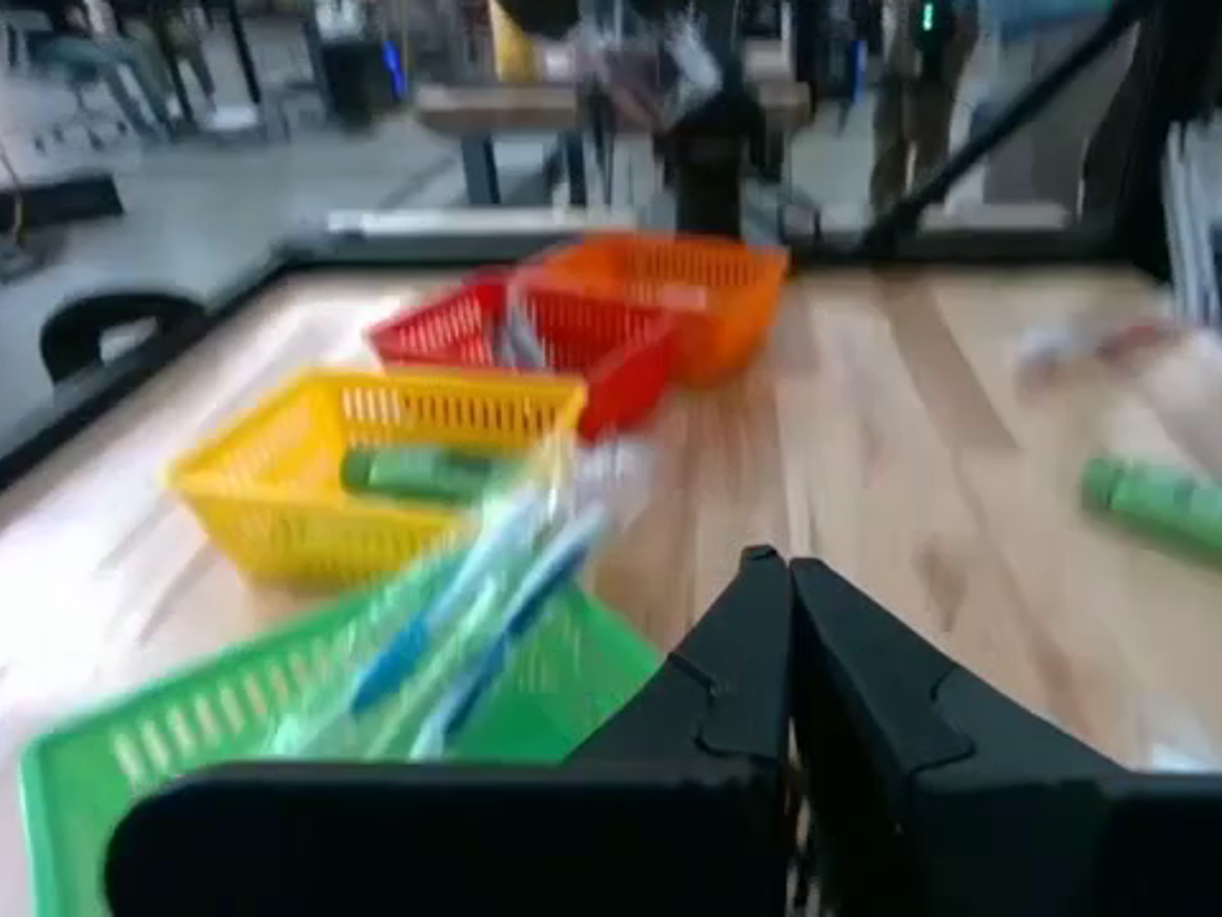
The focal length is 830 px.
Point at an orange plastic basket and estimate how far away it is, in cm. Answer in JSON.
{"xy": [714, 278], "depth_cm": 60.9}
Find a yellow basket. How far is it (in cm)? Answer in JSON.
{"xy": [311, 536], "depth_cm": 34.2}
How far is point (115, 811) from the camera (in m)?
0.238
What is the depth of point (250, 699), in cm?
25.9
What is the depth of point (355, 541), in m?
0.336
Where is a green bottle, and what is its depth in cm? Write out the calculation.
Position in the image: (1177, 508)
Endpoints: (1186, 545), (1208, 483)
Span in pixels = √((1208 - 1186)² + (545 - 483)²) = 66 px
Physical span ≈ 3.1 cm
Depth = focal length · physical span / span in pixels = 830 · 3.1 / 66 = 39.0 cm
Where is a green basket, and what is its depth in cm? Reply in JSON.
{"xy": [199, 722], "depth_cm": 25.1}
